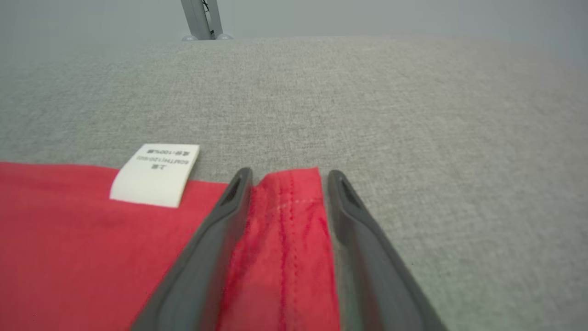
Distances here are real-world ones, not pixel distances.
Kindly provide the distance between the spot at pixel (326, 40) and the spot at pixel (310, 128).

About 114 millimetres, straight-line.

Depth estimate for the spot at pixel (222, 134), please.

The spot at pixel (222, 134) sits about 113 millimetres away.

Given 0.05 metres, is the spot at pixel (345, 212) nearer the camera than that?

No

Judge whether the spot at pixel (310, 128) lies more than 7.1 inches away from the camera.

No

